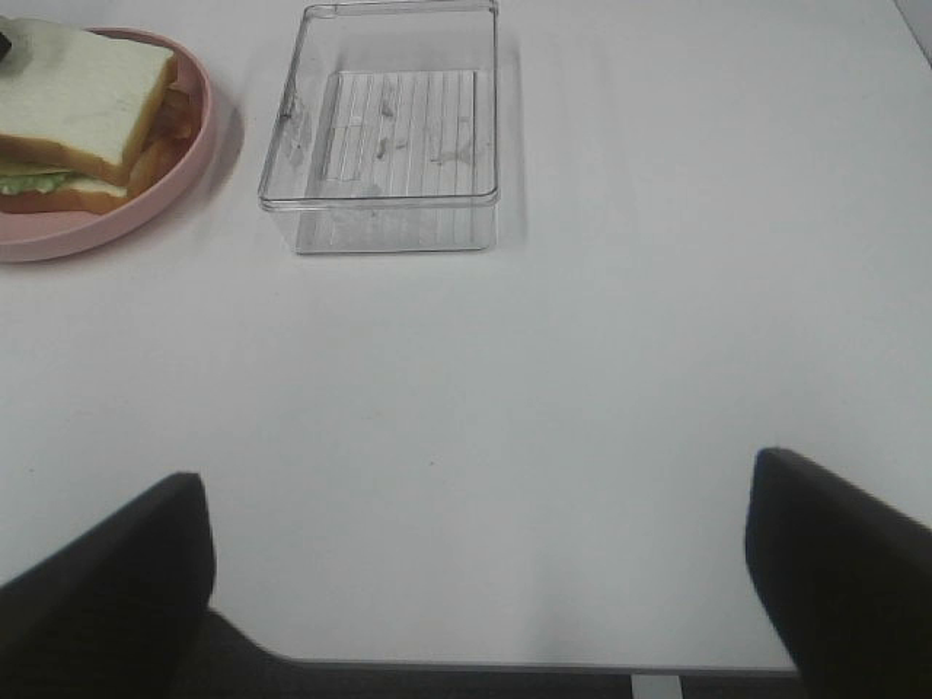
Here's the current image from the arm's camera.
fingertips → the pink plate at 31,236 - 16.8 inches
